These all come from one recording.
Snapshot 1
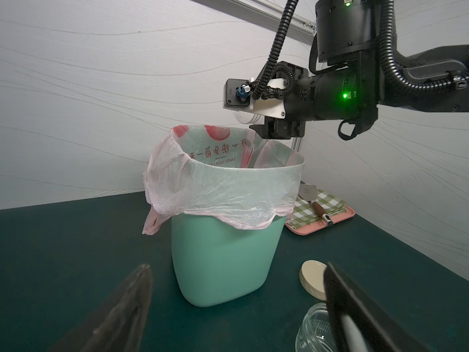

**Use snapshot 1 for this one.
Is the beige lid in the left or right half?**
right

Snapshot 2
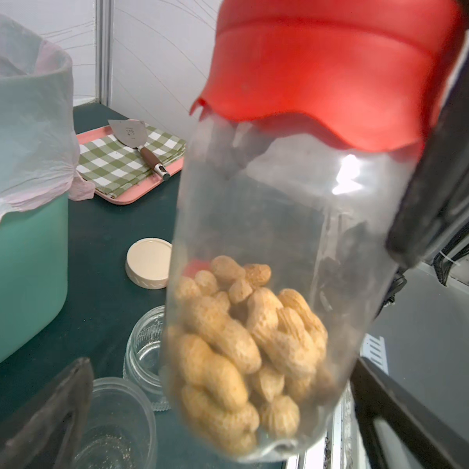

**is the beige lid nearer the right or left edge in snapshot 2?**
left

